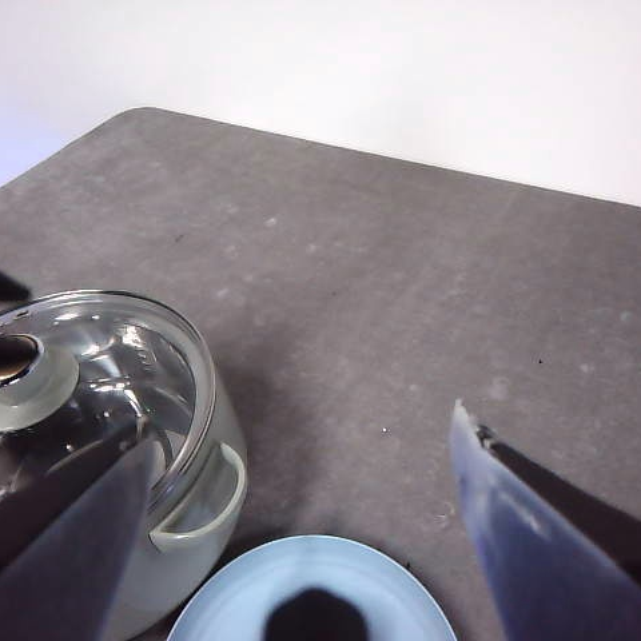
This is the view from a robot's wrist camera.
Dragging the lid at (123,362) to the right in the image: away from the centre or toward the centre?
=> Toward the centre
Is the lid at (123,362) inside a full-height crop that spans from the image's right edge to the gripper?
=> No
